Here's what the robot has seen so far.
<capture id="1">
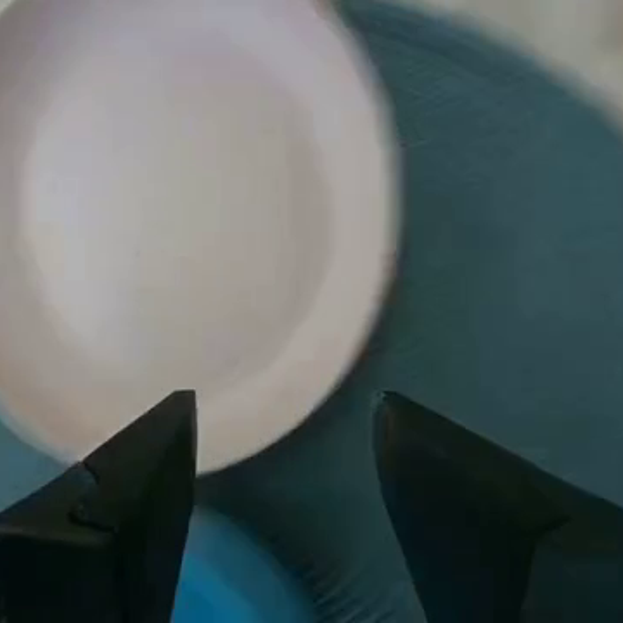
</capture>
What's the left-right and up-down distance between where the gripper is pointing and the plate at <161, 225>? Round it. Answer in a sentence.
It needs 4cm to the left and 1cm up.

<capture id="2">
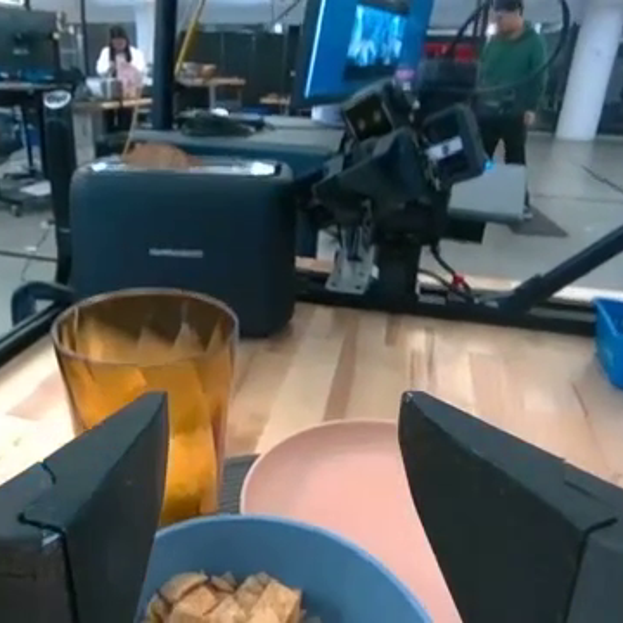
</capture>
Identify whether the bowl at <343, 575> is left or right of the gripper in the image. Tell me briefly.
Right, that's it.

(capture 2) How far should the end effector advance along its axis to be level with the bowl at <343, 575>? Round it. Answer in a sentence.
That'd be 11cm.

